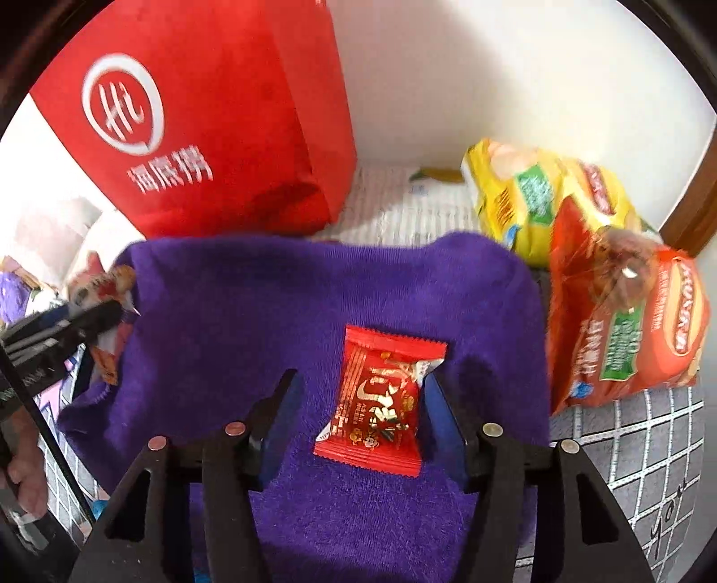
### Which would the camera see as farther away: the purple towel at (x=314, y=292) or pixel (x=377, y=455)?
the purple towel at (x=314, y=292)

### How far is the yellow chip bag at (x=538, y=197) from me, looking through this camera?
140 mm

### Straight-line distance, the yellow chip bag at (x=538, y=197) to the small red candy packet at (x=381, y=404)?
155 mm

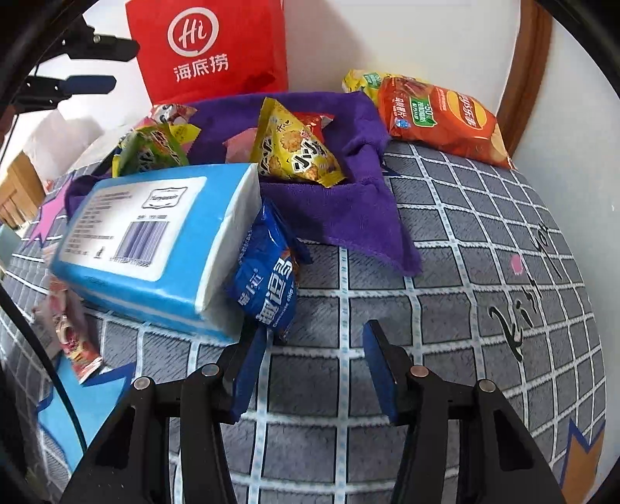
### Which would the camera see as farther away: the checked mat at (x=446, y=310) or pixel (x=439, y=220)?
pixel (x=439, y=220)

### How far is the tissue pack at (x=155, y=240) from me, looking through this camera?
93 mm

### Straight-line distance, the checked mat at (x=446, y=310) to pixel (x=305, y=156)?
135 mm

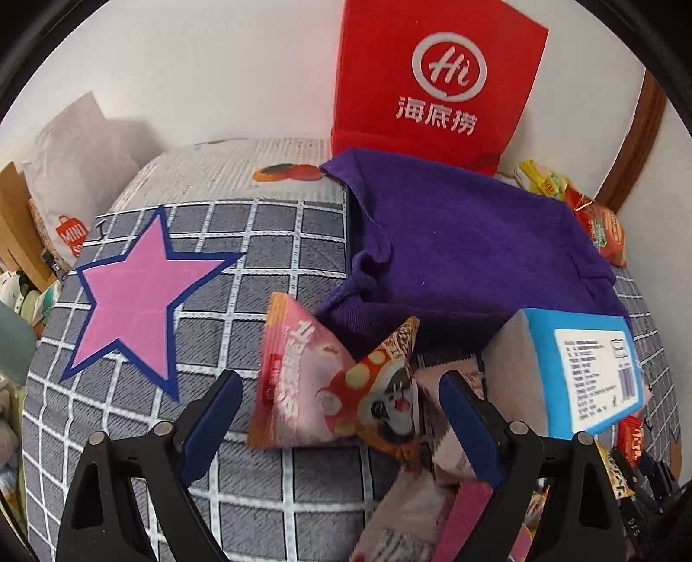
### Which would the camera see as farther away: pixel (x=230, y=130) or the pink triangular packet at (x=302, y=384)?
pixel (x=230, y=130)

### How far is pixel (x=491, y=199) from me, looking through this camera?
272 mm

### Straight-line distance, the pink triangular packet at (x=302, y=384) to pixel (x=187, y=440)?
52 mm

